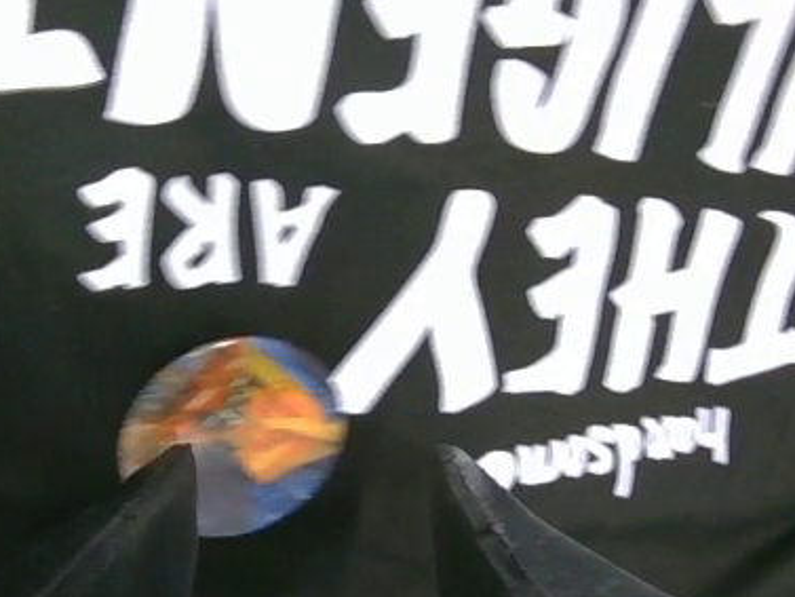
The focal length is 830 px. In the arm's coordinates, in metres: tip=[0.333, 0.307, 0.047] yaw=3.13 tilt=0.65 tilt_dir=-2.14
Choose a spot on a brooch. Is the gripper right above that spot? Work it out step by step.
Brooch: pixel (235, 435)
Spot straight below the gripper: (283, 429)
Gap right in the picture ≈ -0.010 m
Gap up in the picture ≈ 0.001 m
Picture right, in the arm's axes = (cos(yaw), sin(yaw)) = (cos(3.13), sin(3.13)) = (-1.000, 0.012)
Picture up, in the arm's axes = (-sin(yaw), cos(yaw)) = (-0.012, -1.000)
Move = gap right × picture right + gap up × picture up = -0.010 × (-1.000, 0.012) + 0.001 × (-0.012, -1.000) = (0.010, -0.001) m
Goal = tip + move = (0.333, 0.307) + (0.010, -0.001) = (0.343, 0.306) m
Length of the move = √(0.010² + (-0.001)²) = 0.010 m
Lined up (within 0.02 m)? 0.010 < 0.02, so yes
